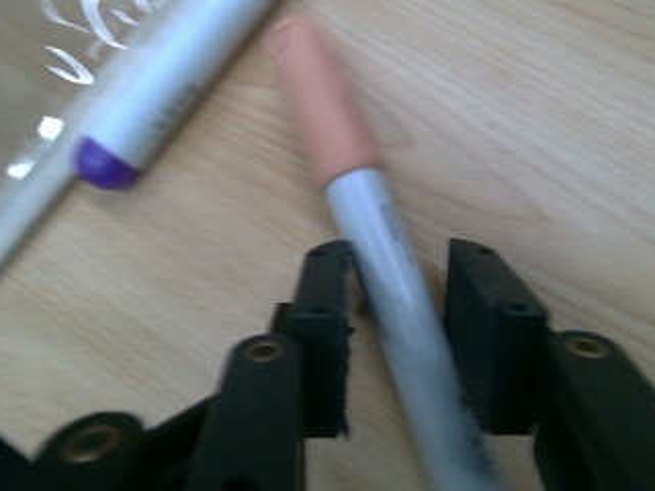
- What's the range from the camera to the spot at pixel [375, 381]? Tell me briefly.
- Somewhere near 10.9 centimetres.
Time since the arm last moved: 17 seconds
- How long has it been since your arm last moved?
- 17 seconds.
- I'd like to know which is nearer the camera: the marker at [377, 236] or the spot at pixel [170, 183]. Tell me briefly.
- The marker at [377, 236] is in front.
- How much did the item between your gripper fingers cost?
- I can't tell that from the image.
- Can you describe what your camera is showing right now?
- I see a light wood-grain surface with a couple of pen-like objects with pale barrels lying on it, and some shiny clear material in one corner. My black gripper fingers are on either side of one of them. The picture is a little blurry.
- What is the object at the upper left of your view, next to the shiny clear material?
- It looks like a marker with a pale barrel and a purple end.
